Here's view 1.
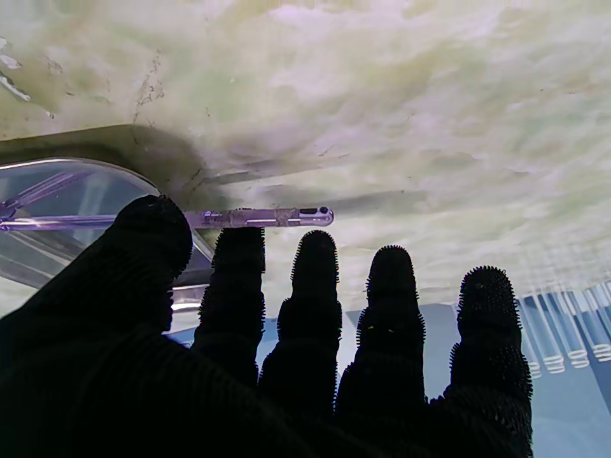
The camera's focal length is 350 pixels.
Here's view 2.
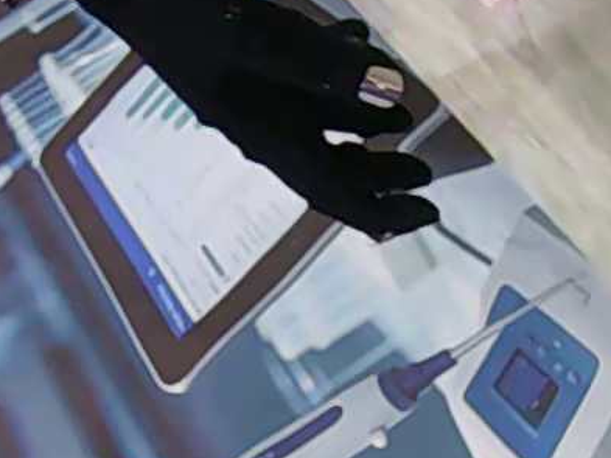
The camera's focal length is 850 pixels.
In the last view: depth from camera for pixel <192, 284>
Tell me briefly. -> The camera depth at pixel <192, 284> is 794 millimetres.
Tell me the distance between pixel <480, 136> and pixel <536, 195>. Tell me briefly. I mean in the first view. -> The Euclidean distance from pixel <480, 136> to pixel <536, 195> measures 89 millimetres.
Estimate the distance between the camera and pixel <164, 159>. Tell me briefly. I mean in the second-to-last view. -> Along the camera's viewing axis, pixel <164, 159> is 142 millimetres out.
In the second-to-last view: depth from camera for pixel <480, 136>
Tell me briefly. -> Pixel <480, 136> has a depth from the camera of 153 millimetres.
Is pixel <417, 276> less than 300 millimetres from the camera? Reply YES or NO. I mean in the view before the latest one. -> NO
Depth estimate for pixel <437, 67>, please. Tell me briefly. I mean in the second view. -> The depth of pixel <437, 67> is 681 millimetres.
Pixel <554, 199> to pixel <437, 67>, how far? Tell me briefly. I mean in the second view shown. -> The estimated distance from pixel <437, 67> to pixel <554, 199> is 145 millimetres.
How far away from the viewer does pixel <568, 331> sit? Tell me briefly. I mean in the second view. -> Pixel <568, 331> has a depth from the camera of 657 millimetres.
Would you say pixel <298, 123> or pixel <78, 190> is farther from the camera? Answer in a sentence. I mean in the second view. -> In terms of distance to the camera, between pixel <298, 123> and pixel <78, 190> the larger belongs to pixel <78, 190>.
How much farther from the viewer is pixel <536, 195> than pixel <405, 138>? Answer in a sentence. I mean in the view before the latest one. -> Pixel <536, 195> is more remote from the camera than pixel <405, 138> by 65 millimetres.
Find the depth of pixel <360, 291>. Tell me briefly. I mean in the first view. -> Measured from the camera, pixel <360, 291> is 400 millimetres away.
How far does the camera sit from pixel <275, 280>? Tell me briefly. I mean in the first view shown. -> Along the camera's viewing axis, pixel <275, 280> is 327 millimetres out.
